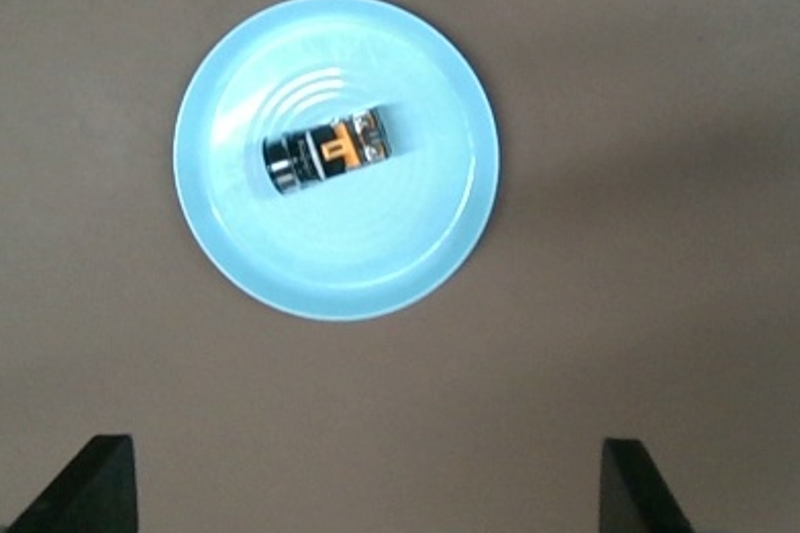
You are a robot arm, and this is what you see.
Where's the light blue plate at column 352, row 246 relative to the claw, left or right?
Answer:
Left
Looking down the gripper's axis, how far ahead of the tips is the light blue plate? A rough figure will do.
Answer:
12 inches
